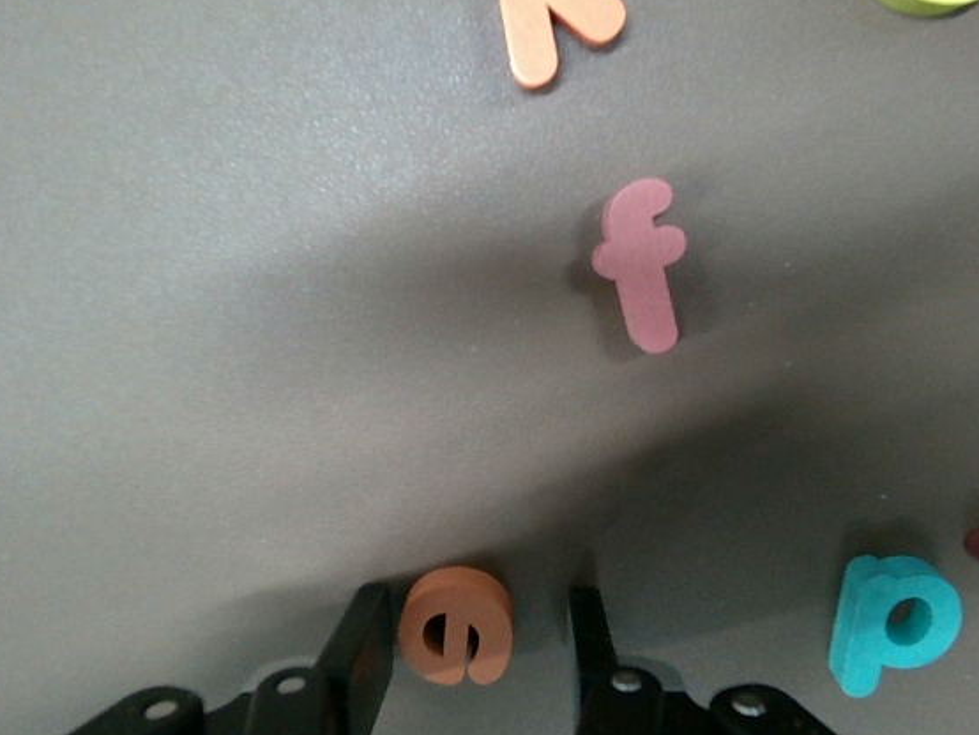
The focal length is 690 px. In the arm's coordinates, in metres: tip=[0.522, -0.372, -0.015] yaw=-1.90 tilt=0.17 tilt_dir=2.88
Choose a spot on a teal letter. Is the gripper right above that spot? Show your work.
Teal letter: pixel (895, 619)
Going straight down, the gripper lands at: (476, 625)
Offset right in the picture ≈ 0.096 m
Offset up in the picture ≈ 0.005 m
Picture right, in the arm's axes = (cos(yaw), sin(yaw)) = (cos(-1.90), sin(-1.90)) = (-0.323, -0.946)
Picture up, in the arm's axes = (-sin(yaw), cos(yaw)) = (0.946, -0.323)
Move = offset right * picture right + offset up * picture up = 0.096 * (-0.323, -0.946) + 0.005 * (0.946, -0.323) = (-0.026, -0.092) m
Target = tip + move = (0.522, -0.372) + (-0.026, -0.092) = (0.496, -0.464) m
Length of the move = sqrt((-0.026)^2 + (-0.092)^2) = 0.096 m
Lined up (within 0.02 m)? 0.096 >= 0.02, so no
